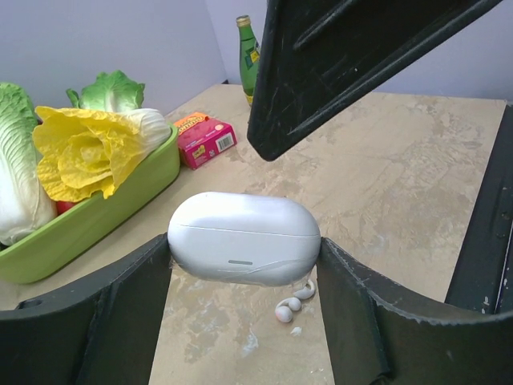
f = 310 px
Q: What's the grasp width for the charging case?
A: 3.7 centimeters
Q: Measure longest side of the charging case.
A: 6.4 centimeters
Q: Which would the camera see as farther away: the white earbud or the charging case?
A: The white earbud
